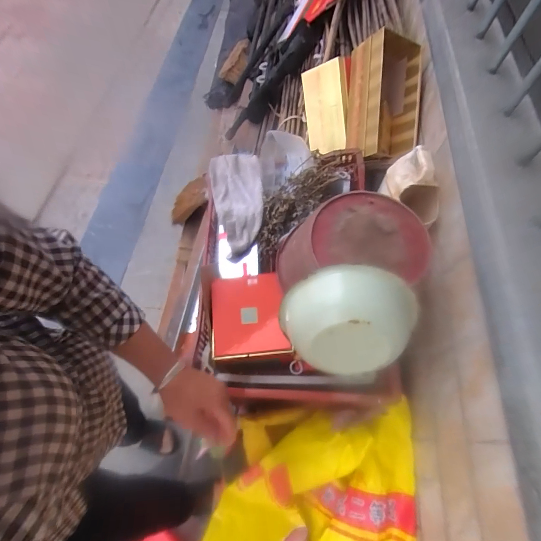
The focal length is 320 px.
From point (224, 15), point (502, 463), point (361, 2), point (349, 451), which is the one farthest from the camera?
point (224, 15)

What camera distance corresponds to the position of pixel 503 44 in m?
0.655

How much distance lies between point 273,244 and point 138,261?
867 mm

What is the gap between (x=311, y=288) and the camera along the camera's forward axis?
20.25 inches

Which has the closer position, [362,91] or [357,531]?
[357,531]

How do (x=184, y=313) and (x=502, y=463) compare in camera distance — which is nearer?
(x=502, y=463)

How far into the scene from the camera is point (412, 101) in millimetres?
858

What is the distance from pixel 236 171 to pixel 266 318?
407 millimetres

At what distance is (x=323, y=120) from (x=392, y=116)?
0.185 metres

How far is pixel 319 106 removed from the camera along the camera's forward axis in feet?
2.985

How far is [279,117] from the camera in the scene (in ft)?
3.955

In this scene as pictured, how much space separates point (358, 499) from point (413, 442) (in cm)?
15.9

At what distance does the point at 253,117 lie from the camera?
4.452ft

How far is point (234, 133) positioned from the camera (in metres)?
1.393

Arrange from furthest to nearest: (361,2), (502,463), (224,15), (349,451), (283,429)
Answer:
1. (224,15)
2. (361,2)
3. (283,429)
4. (349,451)
5. (502,463)

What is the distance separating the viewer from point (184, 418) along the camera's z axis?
0.412 meters

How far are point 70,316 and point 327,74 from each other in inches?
32.96

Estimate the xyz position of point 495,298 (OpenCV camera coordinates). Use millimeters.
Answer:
(350, 45, 517)

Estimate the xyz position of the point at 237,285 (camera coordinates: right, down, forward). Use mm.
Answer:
(-69, 31, 669)

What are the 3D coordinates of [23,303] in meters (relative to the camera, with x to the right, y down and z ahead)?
(-0.224, 0.030, 0.287)

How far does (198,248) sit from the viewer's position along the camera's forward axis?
4.238 ft

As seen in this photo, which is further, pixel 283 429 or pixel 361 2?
pixel 361 2

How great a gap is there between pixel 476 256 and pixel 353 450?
1.395ft
